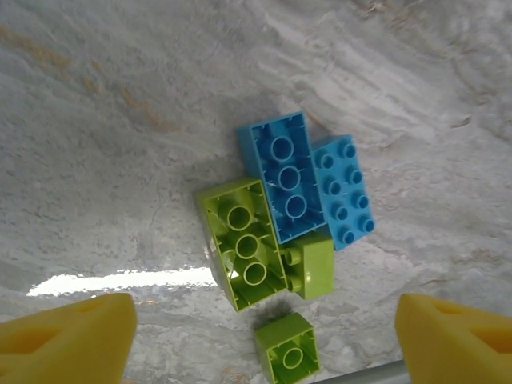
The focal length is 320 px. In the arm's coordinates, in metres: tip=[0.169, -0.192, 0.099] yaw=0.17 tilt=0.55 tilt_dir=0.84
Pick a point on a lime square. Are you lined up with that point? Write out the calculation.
Lime square: pixel (288, 355)
Where the gripper would land: (196, 239)
Gap right in the image ~ 0.049 m
Gap up in the image ~ -0.073 m
Image right, in the arm's axes = (cos(yaw), sin(yaw)) = (cos(0.17), sin(0.17)) = (0.986, 0.169)
Image up, in the arm's axes = (-sin(yaw), cos(yaw)) = (-0.169, 0.986)
Move = gap right * image right + gap up * image up = 0.049 * (0.986, 0.169) + (-0.073) * (-0.169, 0.986) = (0.061, -0.064) m
Goal = tip + move = (0.169, -0.192) + (0.061, -0.064) = (0.230, -0.256) m
Distance to move = sqrt(0.061**2 + (-0.064)**2) = 0.088 m
Lined up (within 0.02 m)? 0.088 >= 0.02, so no
